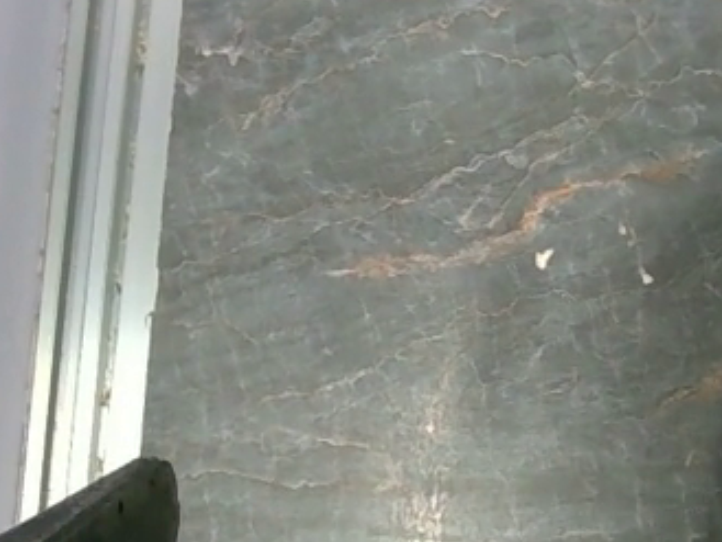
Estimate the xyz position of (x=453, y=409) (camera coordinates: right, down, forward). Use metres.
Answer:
(0.044, 0.065, 0.438)

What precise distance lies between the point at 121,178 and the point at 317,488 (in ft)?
0.589

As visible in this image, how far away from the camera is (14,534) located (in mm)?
112

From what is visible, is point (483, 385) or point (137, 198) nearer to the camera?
point (483, 385)

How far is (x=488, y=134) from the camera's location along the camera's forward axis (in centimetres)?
44.7

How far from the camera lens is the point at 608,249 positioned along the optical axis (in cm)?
43.2

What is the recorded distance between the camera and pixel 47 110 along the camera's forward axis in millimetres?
506

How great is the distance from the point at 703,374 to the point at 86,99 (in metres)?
0.329

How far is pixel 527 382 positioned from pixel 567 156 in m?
0.106

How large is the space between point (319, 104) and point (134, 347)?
146 mm

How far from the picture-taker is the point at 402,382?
1.456 ft

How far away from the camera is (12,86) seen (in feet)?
1.581

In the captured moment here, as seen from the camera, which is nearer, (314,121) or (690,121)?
(690,121)

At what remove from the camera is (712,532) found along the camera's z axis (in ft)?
1.350

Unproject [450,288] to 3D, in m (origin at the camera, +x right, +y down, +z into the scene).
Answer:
(0.043, 0.009, 0.444)

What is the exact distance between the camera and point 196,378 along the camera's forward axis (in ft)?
1.515

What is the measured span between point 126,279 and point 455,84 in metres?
0.183

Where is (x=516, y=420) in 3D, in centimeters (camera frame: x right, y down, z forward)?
(7.3, 6.9, 43.3)

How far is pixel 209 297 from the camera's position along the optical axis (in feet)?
1.523

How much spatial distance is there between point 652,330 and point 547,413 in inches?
2.43

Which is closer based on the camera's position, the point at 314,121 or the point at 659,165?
the point at 659,165
